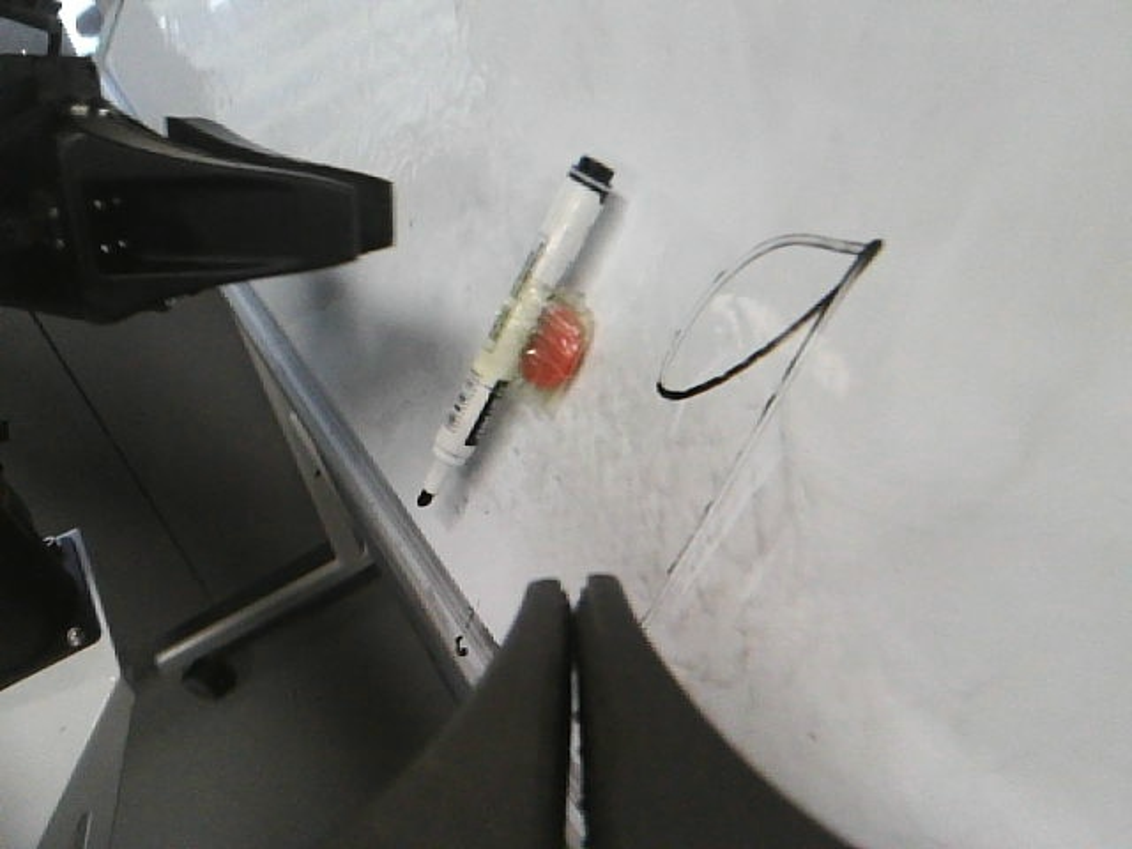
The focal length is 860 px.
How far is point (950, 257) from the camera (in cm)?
22.1
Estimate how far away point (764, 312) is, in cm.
25.7
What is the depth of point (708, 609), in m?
0.256
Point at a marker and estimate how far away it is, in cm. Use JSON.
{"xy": [575, 207], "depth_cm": 28.9}
